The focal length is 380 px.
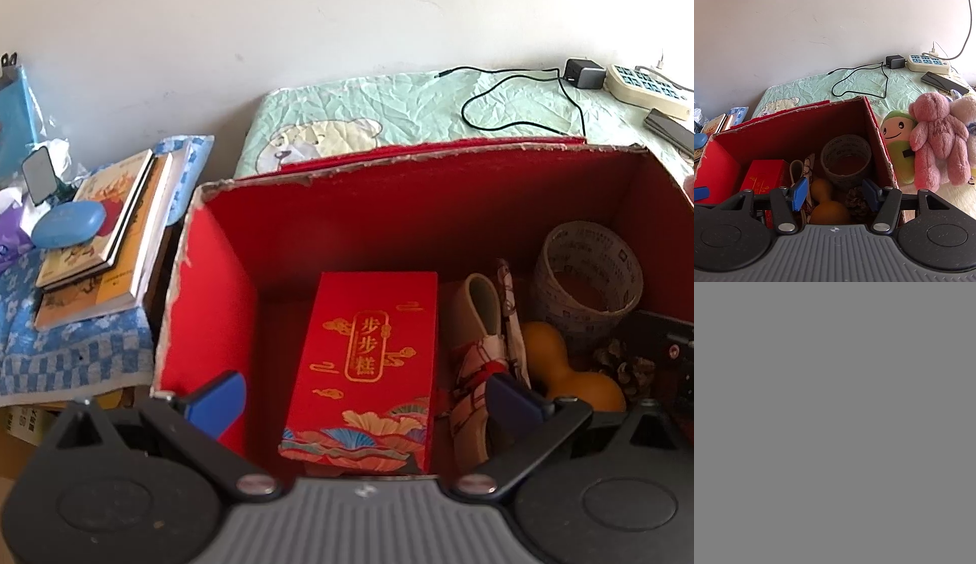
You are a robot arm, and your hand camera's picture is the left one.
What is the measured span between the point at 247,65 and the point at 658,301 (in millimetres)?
593

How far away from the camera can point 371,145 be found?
40.6 cm

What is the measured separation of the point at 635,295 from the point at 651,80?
0.511 meters

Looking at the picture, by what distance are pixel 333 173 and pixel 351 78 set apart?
42.0cm

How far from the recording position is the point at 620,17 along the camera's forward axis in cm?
37.2

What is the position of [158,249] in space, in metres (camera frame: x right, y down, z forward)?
(-0.211, -0.035, 0.381)

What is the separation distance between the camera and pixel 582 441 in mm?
75

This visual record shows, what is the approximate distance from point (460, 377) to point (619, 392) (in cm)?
10.1

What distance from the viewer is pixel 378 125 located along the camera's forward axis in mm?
431

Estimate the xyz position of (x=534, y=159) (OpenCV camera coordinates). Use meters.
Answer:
(0.109, -0.072, 0.191)

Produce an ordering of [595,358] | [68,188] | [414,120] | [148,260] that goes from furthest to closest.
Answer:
[68,188], [414,120], [148,260], [595,358]

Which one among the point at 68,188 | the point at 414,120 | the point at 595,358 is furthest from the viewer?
the point at 68,188

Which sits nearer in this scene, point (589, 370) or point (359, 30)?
point (589, 370)

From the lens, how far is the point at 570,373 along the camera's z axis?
0.630 feet

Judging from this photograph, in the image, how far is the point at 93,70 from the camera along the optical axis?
44.7cm

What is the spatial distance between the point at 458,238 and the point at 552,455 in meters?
0.191

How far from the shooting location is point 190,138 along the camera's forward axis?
0.510m

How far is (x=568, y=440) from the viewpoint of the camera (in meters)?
0.071

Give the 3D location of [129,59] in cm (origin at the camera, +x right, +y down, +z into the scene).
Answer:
(-35.7, -35.9, 45.0)

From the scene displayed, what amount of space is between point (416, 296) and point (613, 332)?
137mm

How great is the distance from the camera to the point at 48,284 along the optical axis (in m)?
0.351

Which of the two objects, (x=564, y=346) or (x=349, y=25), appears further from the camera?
(x=349, y=25)

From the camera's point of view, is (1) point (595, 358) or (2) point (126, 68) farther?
(2) point (126, 68)
